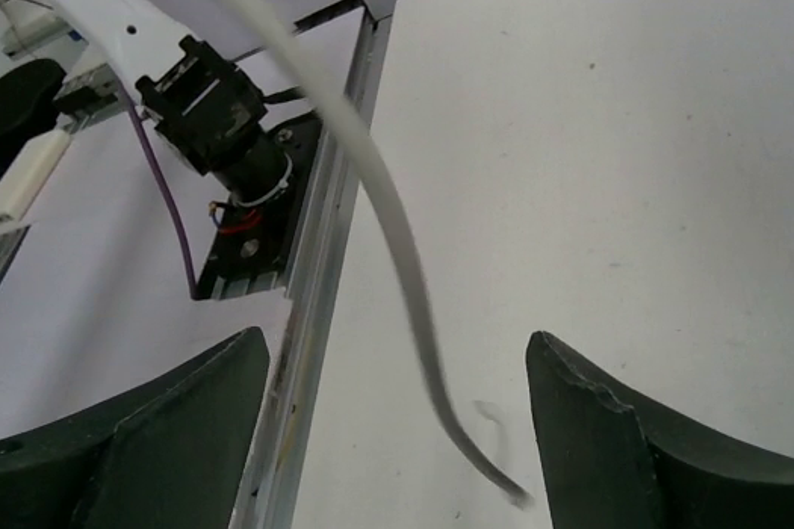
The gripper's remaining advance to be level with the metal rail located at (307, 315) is 18.5 cm.
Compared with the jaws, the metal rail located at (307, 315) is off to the left.
